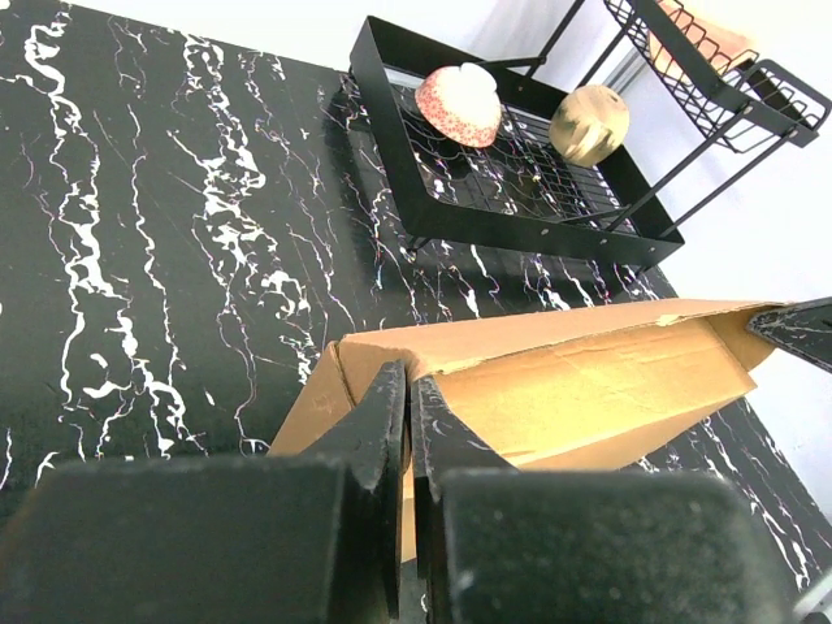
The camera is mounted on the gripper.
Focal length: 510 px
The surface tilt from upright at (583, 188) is 89°.
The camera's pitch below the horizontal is 45°.
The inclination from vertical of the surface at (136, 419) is 90°.
